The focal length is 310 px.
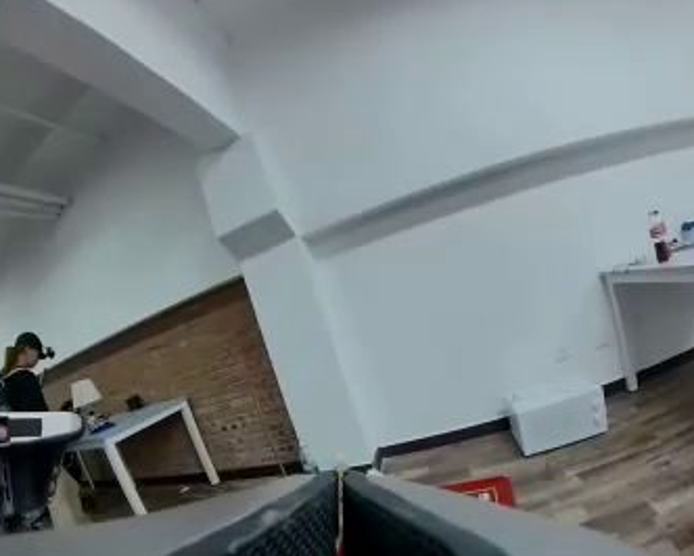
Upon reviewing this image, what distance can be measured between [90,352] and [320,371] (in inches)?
90.23

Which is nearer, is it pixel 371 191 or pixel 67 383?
pixel 371 191

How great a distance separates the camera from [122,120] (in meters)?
2.17

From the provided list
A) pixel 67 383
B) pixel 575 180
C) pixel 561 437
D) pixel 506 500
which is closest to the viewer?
pixel 506 500

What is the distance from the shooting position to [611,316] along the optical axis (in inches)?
59.23

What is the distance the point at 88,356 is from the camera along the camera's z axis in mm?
2388

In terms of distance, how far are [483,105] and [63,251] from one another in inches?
134.99

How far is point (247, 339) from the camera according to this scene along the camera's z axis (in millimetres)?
2024

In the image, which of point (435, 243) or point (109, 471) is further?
point (109, 471)

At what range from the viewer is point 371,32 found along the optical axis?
1.74 m

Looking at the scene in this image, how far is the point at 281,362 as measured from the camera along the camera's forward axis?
175.7cm

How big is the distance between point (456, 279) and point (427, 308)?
232 mm

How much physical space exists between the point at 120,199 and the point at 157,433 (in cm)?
190.9

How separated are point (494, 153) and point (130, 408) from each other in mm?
3144

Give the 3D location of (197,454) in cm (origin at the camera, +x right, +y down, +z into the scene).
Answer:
(-116.1, 133.7, 205.9)

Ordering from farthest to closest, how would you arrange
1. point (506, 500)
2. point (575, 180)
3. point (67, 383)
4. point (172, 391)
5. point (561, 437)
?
point (67, 383), point (172, 391), point (575, 180), point (561, 437), point (506, 500)

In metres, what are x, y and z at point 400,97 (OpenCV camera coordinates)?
(0.299, -1.029, 1.691)

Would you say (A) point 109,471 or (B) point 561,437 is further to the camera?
(A) point 109,471

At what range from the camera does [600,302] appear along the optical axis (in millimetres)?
1524

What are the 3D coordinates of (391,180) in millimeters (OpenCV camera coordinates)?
(241, -527, 1688)

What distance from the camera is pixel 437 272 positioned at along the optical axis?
5.721 ft

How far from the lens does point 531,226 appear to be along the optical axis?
163.3 cm

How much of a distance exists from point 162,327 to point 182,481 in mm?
1314
